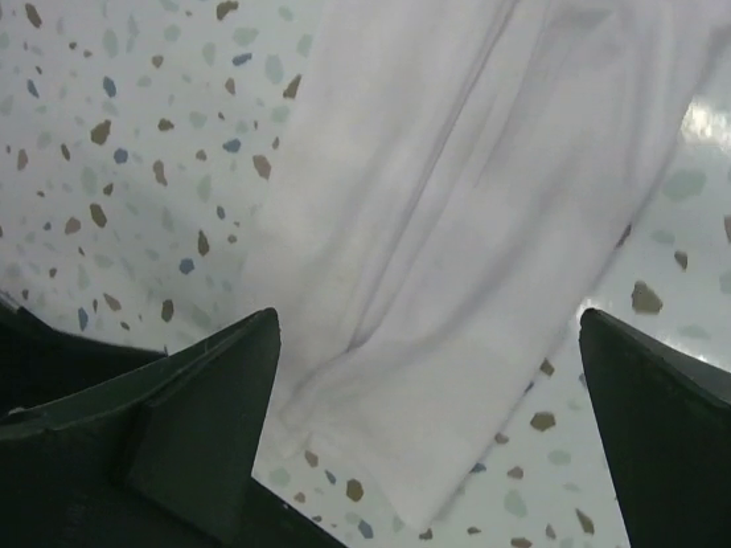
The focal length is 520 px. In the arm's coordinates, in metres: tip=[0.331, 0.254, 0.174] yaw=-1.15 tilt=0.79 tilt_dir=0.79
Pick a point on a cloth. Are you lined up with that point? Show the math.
Cloth: at (500, 82)
Going straight down, the gripper lands at: (530, 251)
Error right in the image ≈ -0.017 m
Error up in the image ≈ 0.094 m
Image right, in the arm's axes = (cos(yaw), sin(yaw)) = (cos(-1.15), sin(-1.15)) = (0.408, -0.913)
Image up, in the arm's axes = (-sin(yaw), cos(yaw)) = (0.913, 0.408)
Move = error right × image right + error up × image up = -0.017 × (0.408, -0.913) + 0.094 × (0.913, 0.408) = (0.079, 0.054) m
New position = tip + move = (0.331, 0.254) + (0.079, 0.054) = (0.410, 0.308) m
Distance to move = √(0.079² + 0.054²) = 0.096 m
Lined up (within 0.02 m)? 0.096 ≥ 0.02, so no
